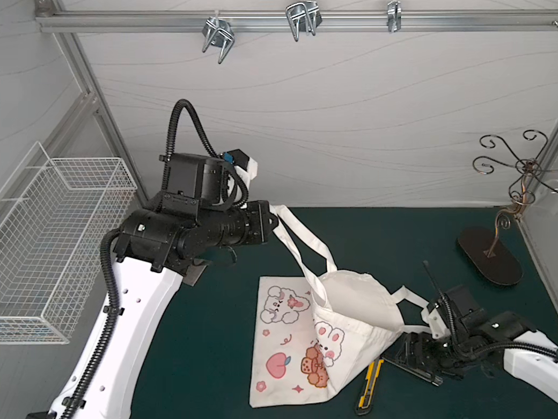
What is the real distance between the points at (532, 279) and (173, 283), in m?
0.980
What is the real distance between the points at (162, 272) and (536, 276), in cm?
100.6
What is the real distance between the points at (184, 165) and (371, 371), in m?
0.622
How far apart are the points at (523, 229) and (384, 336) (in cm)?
69.5
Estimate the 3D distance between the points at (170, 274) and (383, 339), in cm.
53.9
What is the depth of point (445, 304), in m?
0.666
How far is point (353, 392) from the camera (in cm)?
85.2
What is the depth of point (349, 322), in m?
0.804
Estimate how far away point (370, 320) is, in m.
0.972
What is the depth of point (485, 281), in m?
1.062
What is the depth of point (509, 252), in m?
1.111
